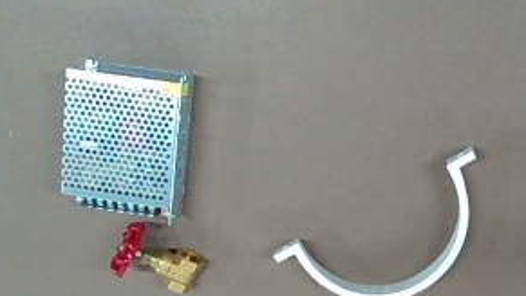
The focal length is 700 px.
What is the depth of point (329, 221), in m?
0.64
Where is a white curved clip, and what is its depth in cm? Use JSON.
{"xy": [375, 293], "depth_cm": 62.9}
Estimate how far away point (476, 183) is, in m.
0.62
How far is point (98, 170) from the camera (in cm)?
60.0
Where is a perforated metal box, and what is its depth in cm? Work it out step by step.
Pixel: (125, 112)
Opposite edges: (117, 212), (130, 67)
Span in pixels = sqrt((130 - 117)^2 + (212 - 67)^2) = 146 px
True span ≈ 12.6 cm
Depth = focal length * true span / span in pixels = 700 * 12.6 / 146 = 60.4 cm
